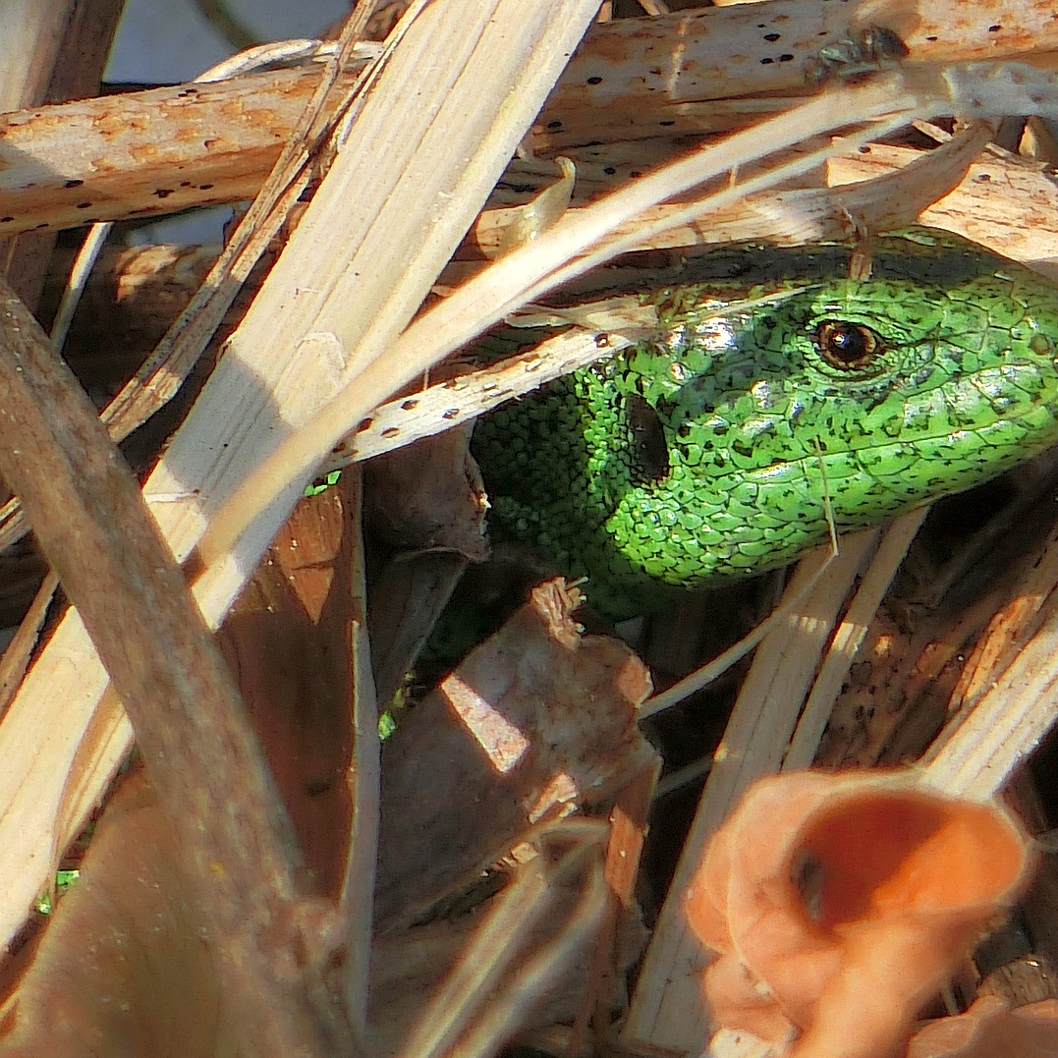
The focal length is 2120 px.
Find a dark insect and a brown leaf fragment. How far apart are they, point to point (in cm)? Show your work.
Dark insect: pixel (855, 55), depth ≈ 8.3 cm
Brown leaf fragment: pixel (504, 751), depth ≈ 8.1 cm
Offset in the image plane ≈ 3.0 cm
Depth offset = 8.3 - 8.1 = 0.2 cm
Distance = sqrt(offset in the image plane^2 + depth offset^2) = sqrt(3.0^2 + 0.2^2) = 3.0 cm
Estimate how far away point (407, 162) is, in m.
0.075
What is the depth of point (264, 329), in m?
0.075
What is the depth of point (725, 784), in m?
0.085
